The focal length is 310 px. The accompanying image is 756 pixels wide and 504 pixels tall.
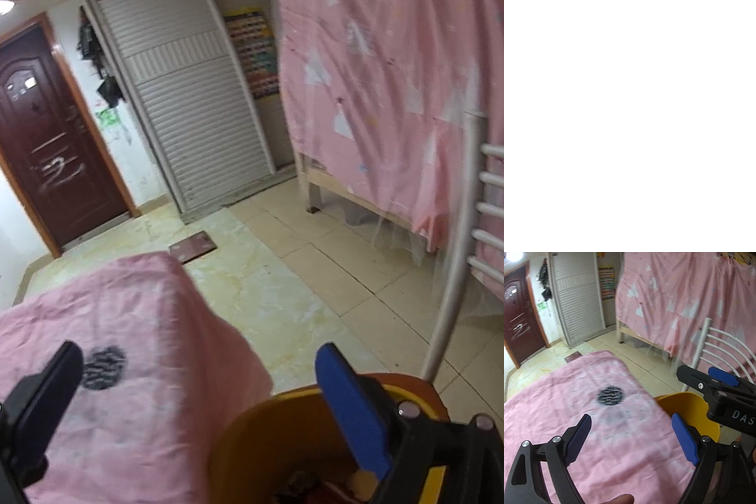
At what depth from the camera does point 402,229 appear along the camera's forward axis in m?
1.152

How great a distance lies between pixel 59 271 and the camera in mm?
2115

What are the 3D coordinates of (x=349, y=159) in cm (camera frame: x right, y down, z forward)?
(44.0, -40.4, 126.6)

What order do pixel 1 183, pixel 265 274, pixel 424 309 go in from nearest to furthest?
1. pixel 424 309
2. pixel 265 274
3. pixel 1 183

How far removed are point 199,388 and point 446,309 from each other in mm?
364

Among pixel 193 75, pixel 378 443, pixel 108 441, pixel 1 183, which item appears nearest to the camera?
pixel 378 443

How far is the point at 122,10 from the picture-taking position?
52.12 inches

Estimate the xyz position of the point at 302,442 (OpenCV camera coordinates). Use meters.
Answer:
(0.071, 0.231, 0.322)

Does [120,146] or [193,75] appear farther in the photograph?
[120,146]

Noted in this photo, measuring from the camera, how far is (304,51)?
1.201m

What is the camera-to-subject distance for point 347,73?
105.5 cm

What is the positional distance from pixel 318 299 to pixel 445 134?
817 mm

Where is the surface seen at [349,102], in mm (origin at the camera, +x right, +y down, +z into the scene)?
(420, -604, 1107)

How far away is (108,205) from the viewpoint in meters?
2.451

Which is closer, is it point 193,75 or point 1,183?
point 193,75

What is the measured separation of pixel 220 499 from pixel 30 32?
2937mm

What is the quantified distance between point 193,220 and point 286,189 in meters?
0.700

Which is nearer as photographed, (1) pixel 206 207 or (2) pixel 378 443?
(2) pixel 378 443

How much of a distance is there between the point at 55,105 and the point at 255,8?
173.2 centimetres

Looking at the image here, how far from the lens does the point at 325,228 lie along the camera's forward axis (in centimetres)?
165.2

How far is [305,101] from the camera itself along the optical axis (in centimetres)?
135.8

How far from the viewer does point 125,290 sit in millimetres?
302

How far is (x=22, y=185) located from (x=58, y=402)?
2.746 meters
